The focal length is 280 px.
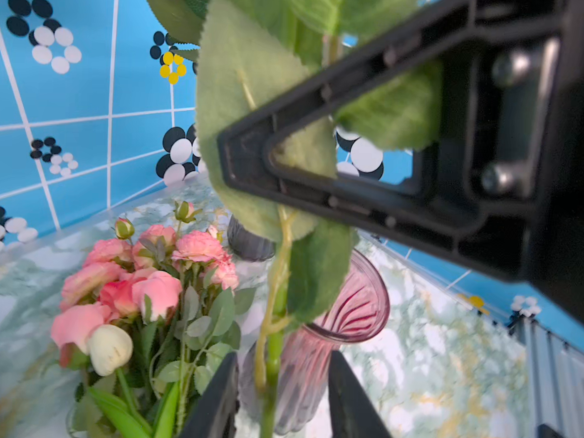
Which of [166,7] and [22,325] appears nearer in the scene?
[166,7]

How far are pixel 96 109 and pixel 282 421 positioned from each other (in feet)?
1.658

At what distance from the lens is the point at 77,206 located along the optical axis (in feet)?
1.599

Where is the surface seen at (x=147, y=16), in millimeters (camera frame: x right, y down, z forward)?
(-231, -302, 421)

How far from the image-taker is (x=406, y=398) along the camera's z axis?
41.5 centimetres

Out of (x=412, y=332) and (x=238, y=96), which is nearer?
(x=238, y=96)

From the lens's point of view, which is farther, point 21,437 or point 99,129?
point 99,129

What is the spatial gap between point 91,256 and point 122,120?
237 mm

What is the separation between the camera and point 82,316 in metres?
0.294

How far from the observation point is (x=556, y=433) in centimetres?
43.4

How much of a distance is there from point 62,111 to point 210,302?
1.150 ft

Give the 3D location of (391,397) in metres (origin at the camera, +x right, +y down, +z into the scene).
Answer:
(0.139, 0.235, 0.410)

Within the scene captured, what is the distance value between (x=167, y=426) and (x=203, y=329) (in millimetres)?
88

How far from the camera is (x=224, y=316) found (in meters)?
0.341

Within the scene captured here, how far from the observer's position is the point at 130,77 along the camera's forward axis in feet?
1.478

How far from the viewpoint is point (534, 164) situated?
0.063 metres

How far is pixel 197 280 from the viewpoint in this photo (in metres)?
0.365

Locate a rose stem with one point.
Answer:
(270, 404)
